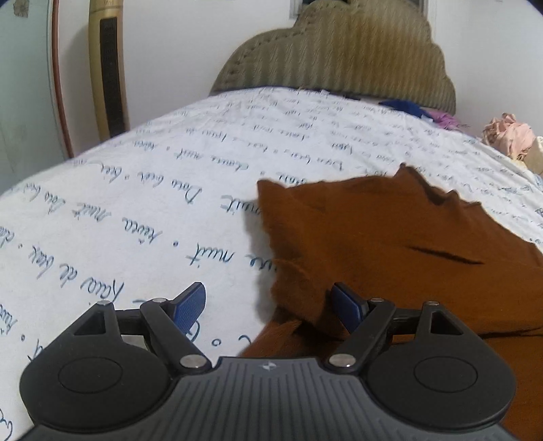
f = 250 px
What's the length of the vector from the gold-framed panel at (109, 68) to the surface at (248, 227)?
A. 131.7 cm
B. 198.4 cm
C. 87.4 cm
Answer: C. 87.4 cm
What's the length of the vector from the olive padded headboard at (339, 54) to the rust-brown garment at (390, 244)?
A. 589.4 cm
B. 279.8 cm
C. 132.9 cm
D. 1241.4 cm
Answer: C. 132.9 cm
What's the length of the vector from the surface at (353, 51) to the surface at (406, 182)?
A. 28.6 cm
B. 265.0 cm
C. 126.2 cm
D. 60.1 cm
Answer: C. 126.2 cm
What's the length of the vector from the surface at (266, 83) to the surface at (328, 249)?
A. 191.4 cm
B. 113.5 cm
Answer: B. 113.5 cm
